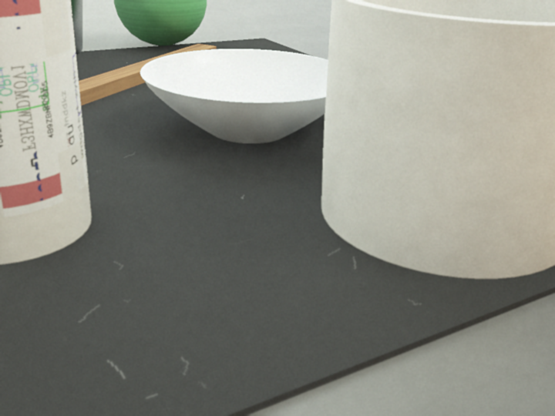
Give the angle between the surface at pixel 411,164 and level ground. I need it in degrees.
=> 89
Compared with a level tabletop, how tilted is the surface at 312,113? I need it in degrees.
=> 45
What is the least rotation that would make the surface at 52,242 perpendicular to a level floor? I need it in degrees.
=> 0
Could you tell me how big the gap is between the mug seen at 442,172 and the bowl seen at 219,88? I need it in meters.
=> 0.02
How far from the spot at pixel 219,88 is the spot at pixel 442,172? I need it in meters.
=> 0.17
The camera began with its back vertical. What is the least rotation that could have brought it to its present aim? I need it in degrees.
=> 26
